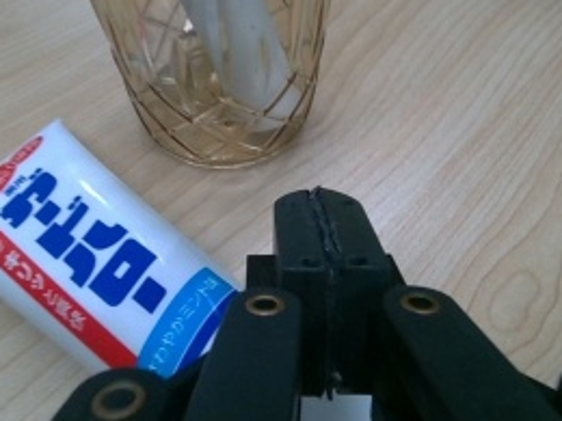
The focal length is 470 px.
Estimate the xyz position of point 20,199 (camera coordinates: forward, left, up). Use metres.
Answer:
(0.142, 0.081, 0.003)

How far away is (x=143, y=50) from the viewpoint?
135 millimetres

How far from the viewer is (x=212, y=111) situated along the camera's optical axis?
0.499 feet

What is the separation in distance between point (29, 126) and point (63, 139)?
0.123 ft

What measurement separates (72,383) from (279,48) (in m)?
0.12

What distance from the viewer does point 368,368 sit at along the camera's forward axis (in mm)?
81

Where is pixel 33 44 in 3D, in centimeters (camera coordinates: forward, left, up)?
(20.6, 11.2, 7.5)

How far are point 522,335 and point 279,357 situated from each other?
118 millimetres

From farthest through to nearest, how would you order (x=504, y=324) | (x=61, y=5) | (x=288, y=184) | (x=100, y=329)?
1. (x=61, y=5)
2. (x=288, y=184)
3. (x=504, y=324)
4. (x=100, y=329)

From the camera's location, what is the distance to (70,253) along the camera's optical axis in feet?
0.42

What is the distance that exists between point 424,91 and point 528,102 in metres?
0.04

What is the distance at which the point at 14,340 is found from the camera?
142 millimetres

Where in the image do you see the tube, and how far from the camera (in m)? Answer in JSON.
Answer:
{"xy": [74, 257], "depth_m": 0.127}

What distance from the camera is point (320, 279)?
0.08 metres

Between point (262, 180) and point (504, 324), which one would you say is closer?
point (504, 324)

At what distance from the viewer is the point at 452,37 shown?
0.22 meters

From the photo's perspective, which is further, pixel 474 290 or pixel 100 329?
pixel 474 290

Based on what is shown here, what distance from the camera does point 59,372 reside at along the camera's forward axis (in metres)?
0.14
